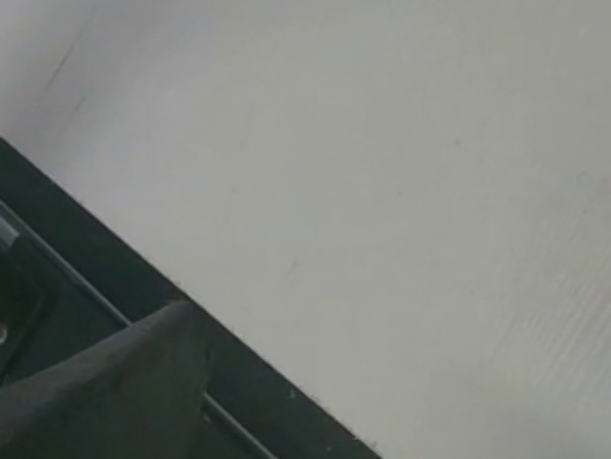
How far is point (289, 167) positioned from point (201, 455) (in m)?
0.146

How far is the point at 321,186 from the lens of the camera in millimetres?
418

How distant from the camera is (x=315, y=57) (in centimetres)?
44.8

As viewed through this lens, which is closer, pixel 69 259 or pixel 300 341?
pixel 300 341

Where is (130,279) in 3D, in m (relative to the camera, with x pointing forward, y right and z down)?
(0.484, -0.093, 0.027)

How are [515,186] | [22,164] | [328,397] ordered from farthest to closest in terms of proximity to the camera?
[22,164]
[328,397]
[515,186]

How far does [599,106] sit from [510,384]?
0.122 m

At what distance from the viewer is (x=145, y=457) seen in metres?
0.127

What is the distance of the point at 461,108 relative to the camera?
0.381 metres

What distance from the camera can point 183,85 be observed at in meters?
0.507

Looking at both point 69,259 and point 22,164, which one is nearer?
point 69,259

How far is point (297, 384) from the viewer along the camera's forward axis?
393mm

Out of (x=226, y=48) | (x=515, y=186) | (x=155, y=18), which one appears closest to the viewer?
(x=515, y=186)

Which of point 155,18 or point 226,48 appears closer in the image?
point 226,48

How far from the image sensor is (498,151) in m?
0.363

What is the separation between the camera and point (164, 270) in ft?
1.537

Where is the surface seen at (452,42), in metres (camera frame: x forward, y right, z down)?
(0.396, 0.070, -0.090)

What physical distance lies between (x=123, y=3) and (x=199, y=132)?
0.452ft

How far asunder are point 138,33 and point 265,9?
104 mm

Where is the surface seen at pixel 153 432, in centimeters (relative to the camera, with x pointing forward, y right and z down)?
(13.1, -2.2, 3.0)

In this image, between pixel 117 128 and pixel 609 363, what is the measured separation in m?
0.339

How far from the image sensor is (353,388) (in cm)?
37.4

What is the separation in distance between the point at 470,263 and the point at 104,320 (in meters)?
0.220
